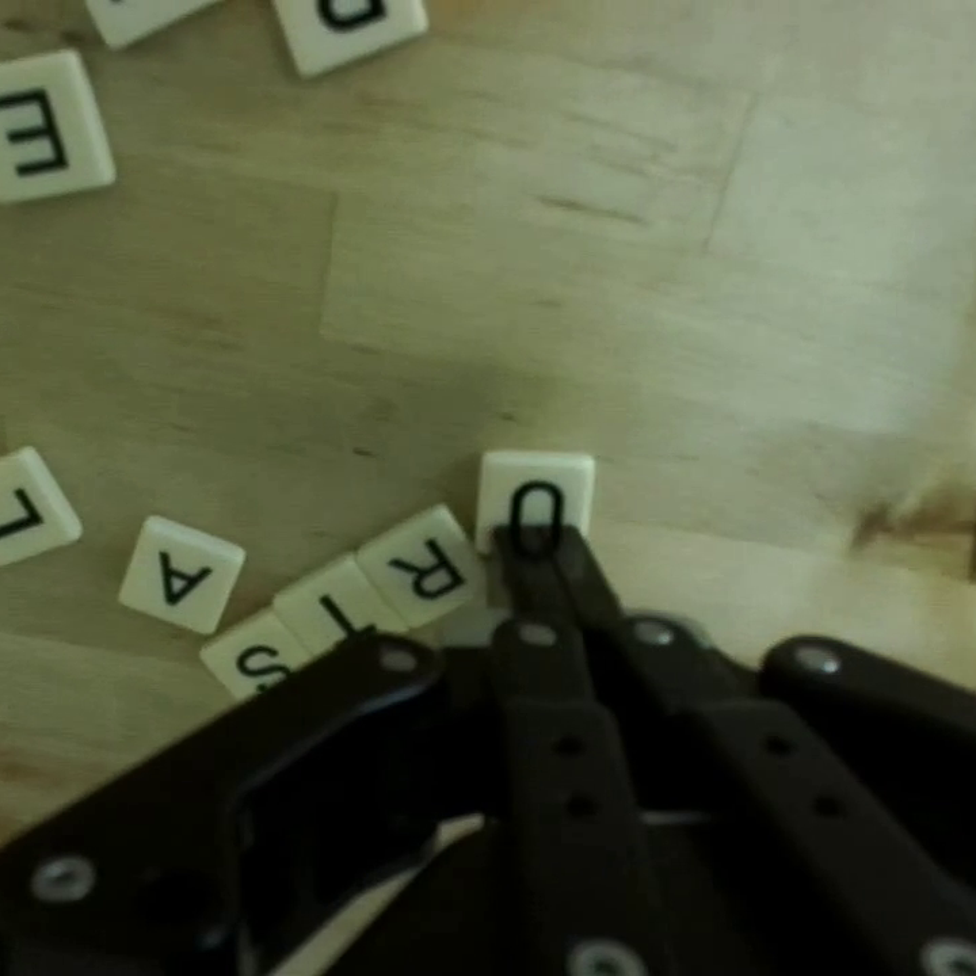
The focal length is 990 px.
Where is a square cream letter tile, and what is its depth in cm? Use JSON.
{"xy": [537, 495], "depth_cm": 16.7}
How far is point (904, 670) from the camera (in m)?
0.118
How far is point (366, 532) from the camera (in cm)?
17.7
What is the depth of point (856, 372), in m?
0.157
